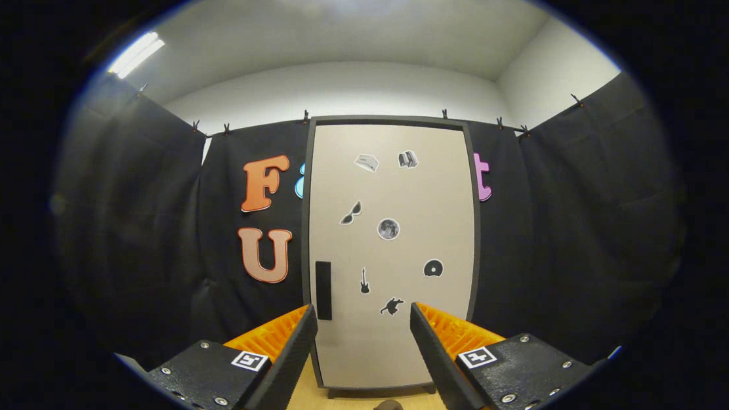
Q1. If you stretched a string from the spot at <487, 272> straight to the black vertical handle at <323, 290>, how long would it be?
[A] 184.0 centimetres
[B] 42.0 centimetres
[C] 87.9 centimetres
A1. C

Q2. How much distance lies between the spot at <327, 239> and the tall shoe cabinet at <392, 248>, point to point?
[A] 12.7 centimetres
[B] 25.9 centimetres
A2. A

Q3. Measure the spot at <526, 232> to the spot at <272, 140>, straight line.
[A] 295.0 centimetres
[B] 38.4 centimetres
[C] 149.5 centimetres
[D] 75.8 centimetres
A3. C

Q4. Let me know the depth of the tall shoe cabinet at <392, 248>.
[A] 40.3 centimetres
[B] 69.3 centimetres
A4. A

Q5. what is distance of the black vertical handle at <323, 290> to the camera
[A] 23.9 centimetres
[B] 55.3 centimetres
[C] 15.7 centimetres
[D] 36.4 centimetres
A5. D

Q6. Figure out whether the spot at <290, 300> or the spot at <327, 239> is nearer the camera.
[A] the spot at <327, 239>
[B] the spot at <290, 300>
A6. A

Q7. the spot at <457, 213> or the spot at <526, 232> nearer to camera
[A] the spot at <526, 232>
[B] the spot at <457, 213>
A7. B

